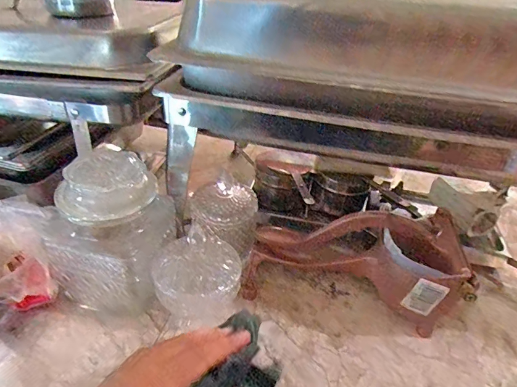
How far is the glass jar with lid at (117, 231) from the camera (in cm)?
42.5
